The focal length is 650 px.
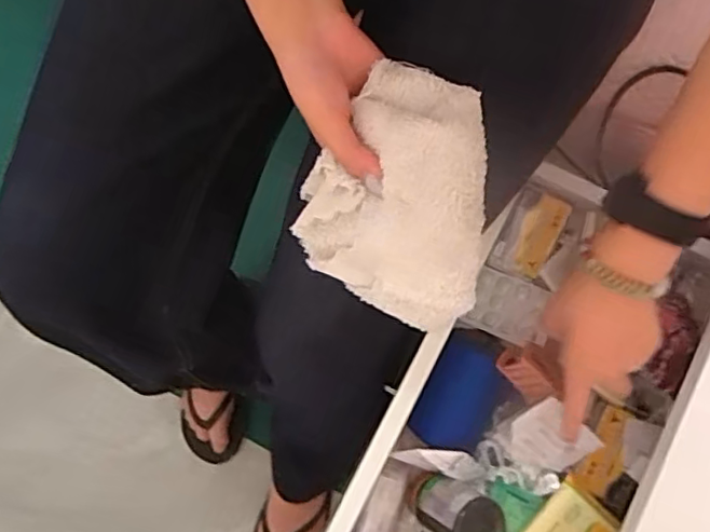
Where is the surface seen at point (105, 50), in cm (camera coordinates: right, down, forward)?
(-17.2, -15.2, 44.7)

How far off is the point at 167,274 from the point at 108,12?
0.662 ft

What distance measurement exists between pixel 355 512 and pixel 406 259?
23.9 centimetres

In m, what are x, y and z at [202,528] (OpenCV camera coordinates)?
(-0.217, 0.371, 1.008)

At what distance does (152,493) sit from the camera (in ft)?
3.256

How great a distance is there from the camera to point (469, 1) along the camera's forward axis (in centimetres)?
41.4

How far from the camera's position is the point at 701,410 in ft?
1.534

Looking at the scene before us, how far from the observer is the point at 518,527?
1.866 feet

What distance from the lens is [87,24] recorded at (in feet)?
1.451

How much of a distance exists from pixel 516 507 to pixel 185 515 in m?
0.594

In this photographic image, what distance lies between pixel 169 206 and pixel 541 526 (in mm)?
398

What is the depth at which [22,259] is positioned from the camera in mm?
470

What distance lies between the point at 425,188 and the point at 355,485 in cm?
26.2

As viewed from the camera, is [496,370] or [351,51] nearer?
[351,51]

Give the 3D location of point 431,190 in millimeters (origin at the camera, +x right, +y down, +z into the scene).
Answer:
(42, -43, 351)

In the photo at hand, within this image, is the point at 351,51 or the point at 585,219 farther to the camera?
the point at 585,219

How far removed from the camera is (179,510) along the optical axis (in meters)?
1.003

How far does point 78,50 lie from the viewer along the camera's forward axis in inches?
17.53

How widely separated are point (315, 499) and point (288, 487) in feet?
0.206

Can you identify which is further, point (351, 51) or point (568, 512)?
point (568, 512)

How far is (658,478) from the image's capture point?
47.2 cm
